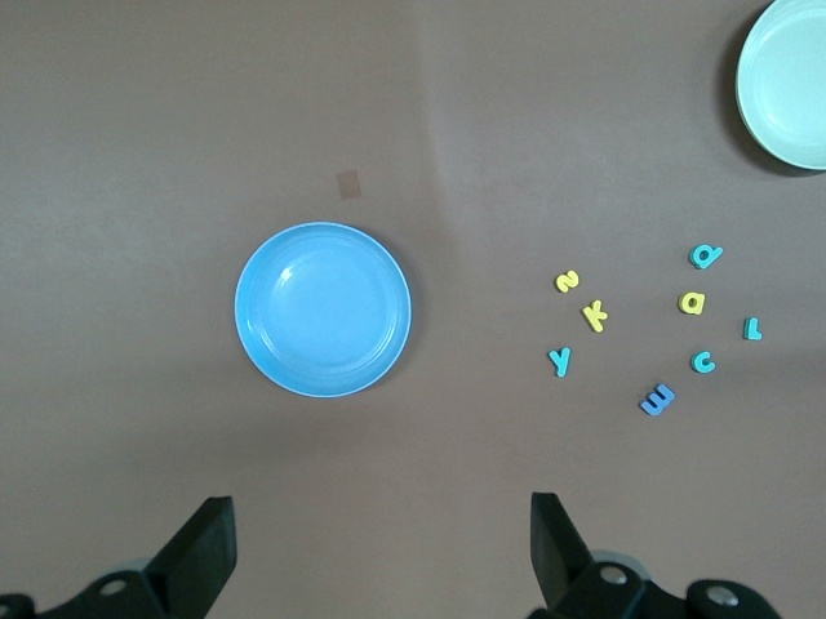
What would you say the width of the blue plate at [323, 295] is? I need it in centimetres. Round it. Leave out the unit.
20
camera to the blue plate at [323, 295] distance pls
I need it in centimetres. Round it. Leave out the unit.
58
